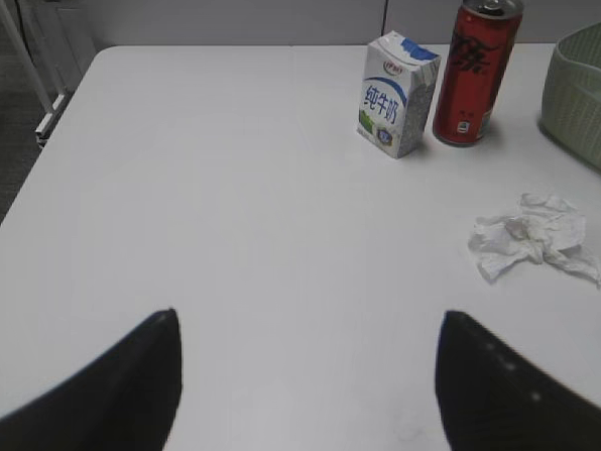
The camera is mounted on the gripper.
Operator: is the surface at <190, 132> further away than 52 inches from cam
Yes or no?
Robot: no
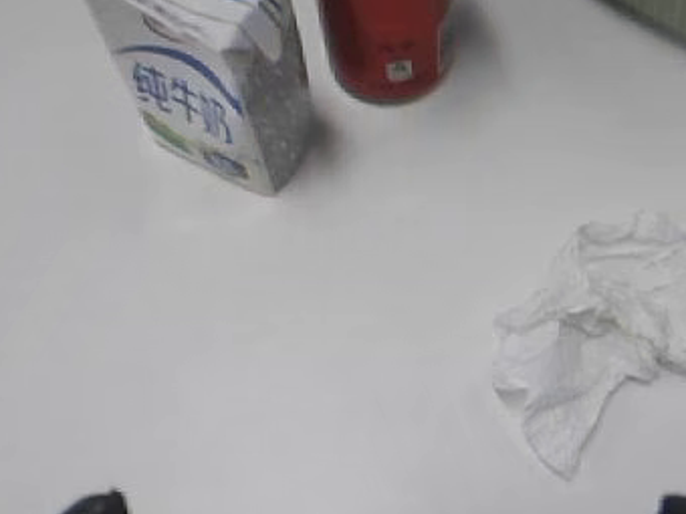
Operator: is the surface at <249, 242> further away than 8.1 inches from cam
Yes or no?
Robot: yes
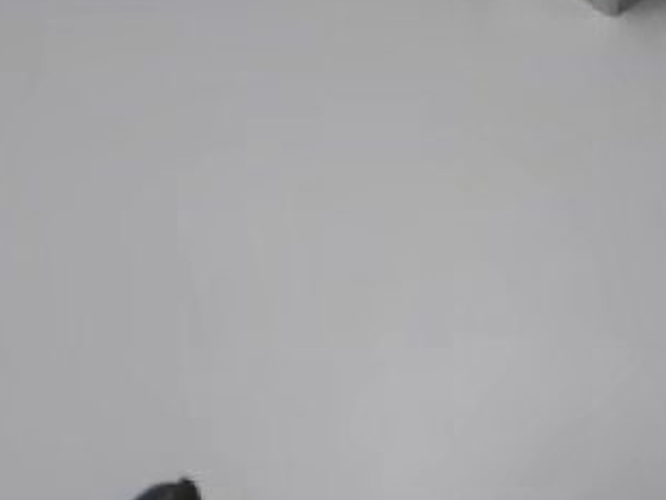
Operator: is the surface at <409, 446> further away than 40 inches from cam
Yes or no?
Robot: no
